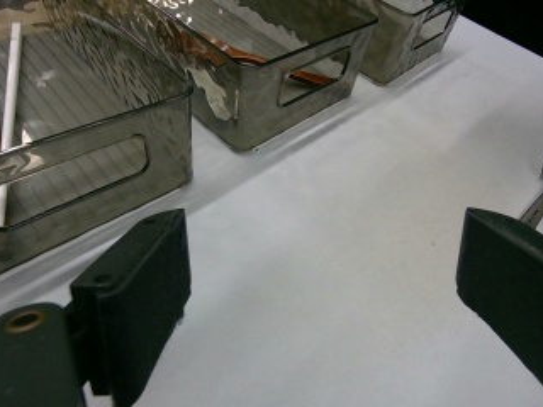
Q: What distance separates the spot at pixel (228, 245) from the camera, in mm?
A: 237 mm
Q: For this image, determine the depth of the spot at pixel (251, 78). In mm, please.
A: 239 mm
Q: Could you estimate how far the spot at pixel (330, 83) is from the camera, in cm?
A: 31.6 cm
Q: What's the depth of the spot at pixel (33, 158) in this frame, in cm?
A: 17.2 cm
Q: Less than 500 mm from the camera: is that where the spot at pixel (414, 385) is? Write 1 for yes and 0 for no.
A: 1
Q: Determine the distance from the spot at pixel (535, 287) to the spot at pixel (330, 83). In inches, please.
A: 10.9 in
